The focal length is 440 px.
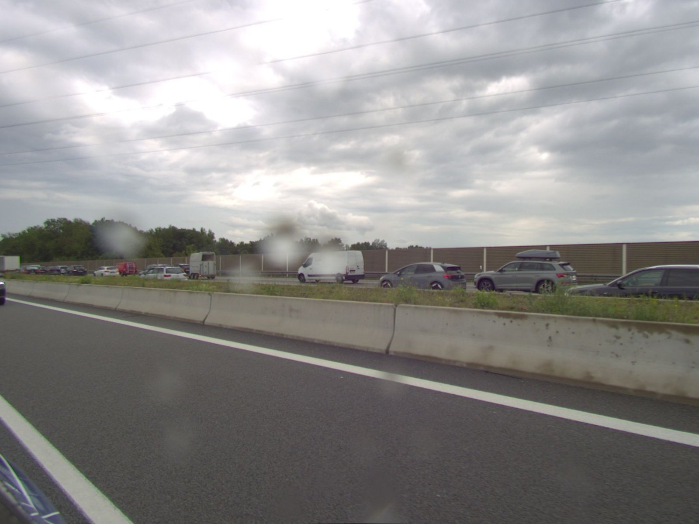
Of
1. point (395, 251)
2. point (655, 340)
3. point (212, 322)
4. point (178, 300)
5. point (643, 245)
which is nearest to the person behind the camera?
point (655, 340)

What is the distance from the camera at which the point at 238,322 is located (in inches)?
405

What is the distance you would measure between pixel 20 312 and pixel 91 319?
457 centimetres

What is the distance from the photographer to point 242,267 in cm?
5867

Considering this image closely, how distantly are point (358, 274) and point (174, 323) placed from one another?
20654 millimetres

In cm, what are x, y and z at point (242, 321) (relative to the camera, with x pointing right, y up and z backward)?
(-249, -135, -1019)

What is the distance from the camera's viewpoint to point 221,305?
10983 millimetres

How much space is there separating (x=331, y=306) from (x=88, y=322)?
26.4ft

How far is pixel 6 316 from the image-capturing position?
1432 cm

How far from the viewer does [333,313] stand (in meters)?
8.29

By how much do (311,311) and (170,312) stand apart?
19.3 ft

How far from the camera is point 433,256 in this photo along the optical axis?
38.9 metres

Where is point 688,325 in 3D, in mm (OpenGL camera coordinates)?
(3685, -666, -4647)

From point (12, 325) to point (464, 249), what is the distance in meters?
31.3

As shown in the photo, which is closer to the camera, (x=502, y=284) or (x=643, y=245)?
(x=502, y=284)

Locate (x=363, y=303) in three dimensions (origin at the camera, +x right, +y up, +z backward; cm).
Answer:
(26, -73, -796)

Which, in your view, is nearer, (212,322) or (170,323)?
(212,322)

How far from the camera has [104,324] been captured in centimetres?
1189

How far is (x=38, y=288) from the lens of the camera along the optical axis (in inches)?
906

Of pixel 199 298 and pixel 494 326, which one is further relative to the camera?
pixel 199 298

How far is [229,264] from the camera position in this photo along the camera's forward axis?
60852 millimetres

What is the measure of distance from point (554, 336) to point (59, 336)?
33.3 ft

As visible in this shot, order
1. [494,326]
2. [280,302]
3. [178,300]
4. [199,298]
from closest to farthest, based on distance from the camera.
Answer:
1. [494,326]
2. [280,302]
3. [199,298]
4. [178,300]
